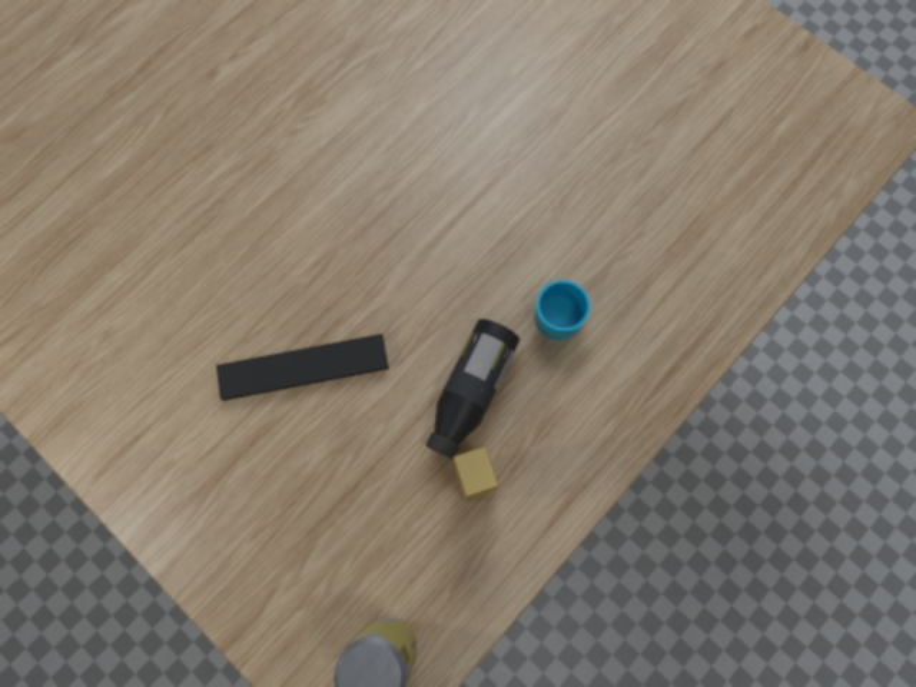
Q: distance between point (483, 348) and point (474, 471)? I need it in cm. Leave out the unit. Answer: 13
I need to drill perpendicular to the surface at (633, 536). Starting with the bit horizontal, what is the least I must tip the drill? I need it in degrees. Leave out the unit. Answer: 90
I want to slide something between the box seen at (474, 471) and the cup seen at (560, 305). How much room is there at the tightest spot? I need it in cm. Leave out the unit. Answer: 14
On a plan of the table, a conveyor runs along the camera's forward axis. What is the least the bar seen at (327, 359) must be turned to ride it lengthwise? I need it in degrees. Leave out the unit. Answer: 79
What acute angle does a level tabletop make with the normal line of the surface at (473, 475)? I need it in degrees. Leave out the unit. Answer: 90
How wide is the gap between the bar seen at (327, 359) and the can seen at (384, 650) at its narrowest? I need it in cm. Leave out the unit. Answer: 23
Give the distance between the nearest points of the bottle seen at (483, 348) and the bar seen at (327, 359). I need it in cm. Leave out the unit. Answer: 6
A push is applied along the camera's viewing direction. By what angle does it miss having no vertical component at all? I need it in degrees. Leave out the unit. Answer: 75
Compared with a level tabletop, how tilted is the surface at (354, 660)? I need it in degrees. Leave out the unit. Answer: 1
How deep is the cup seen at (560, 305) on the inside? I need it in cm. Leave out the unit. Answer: 4
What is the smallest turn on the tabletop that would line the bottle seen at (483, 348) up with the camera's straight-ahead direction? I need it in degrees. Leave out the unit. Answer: 26
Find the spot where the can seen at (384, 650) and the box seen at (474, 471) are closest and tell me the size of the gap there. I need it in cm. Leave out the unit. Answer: 12
